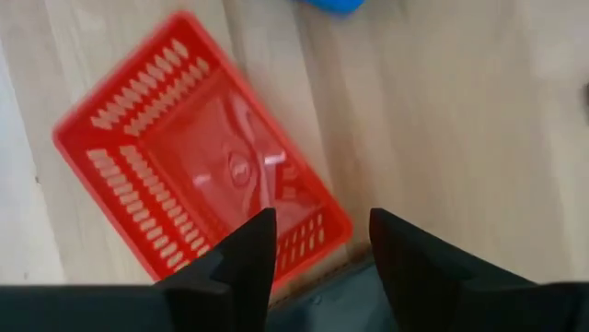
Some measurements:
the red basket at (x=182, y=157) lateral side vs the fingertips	left
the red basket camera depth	22.2 cm
